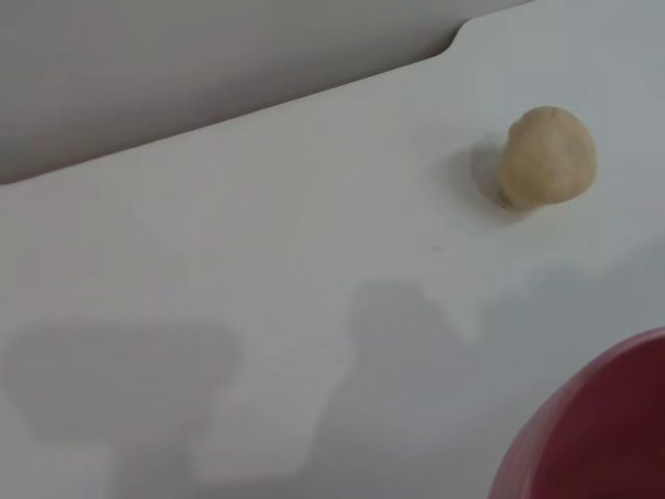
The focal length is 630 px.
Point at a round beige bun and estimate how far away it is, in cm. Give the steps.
Location: (548, 156)
Edges: (498, 166), (594, 145)
Size in pixels = √((594 − 498)² + (166 − 145)²) = 98 px
Real size ≈ 5.6 cm
Depth = focal length × real size ÷ size in pixels = 630 × 5.6 ÷ 98 = 36.0 cm
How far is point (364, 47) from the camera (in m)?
0.45
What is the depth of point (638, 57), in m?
0.52
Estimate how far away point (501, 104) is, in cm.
45.7
